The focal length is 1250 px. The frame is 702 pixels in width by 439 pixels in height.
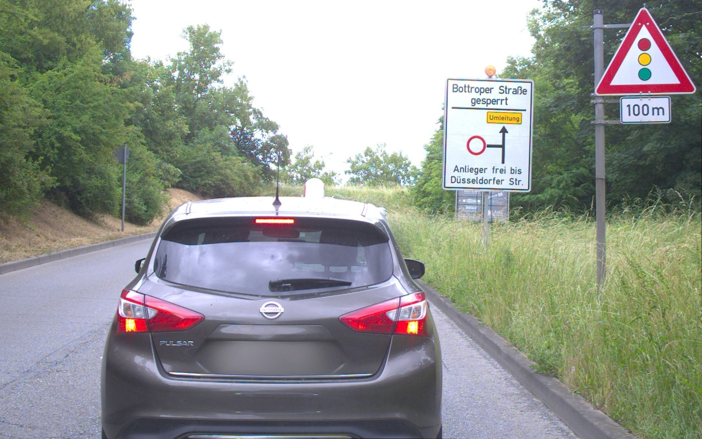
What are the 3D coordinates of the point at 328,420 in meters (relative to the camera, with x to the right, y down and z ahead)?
(-0.10, 0.97, 5.97)

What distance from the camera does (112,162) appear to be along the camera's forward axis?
1525 inches

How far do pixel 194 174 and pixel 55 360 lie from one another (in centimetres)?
5990

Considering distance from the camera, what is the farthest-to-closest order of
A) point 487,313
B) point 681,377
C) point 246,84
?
point 246,84 > point 487,313 > point 681,377

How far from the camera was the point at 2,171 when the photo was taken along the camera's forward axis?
2718cm

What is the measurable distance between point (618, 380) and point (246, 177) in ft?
213

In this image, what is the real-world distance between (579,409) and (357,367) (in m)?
2.84

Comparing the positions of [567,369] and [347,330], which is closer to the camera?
[347,330]

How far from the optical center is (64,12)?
3890 cm

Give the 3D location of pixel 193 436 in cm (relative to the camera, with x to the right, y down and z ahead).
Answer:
(-74, 105, 597)

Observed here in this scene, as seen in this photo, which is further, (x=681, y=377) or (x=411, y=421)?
(x=681, y=377)

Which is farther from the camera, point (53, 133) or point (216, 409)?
point (53, 133)

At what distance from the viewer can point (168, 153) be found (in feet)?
201

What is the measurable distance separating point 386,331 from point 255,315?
0.65m

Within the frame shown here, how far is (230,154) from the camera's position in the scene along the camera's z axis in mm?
73272

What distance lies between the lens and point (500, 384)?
34.7 ft

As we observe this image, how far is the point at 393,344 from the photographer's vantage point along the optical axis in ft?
20.0

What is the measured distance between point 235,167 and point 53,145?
3903cm

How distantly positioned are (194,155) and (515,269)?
2277 inches

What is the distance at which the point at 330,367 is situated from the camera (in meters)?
6.06

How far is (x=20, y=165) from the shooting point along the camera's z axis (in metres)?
30.7

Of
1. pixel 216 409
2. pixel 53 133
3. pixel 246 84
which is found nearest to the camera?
pixel 216 409

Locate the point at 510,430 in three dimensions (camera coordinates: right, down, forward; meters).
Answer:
(1.09, 1.43, 8.40)
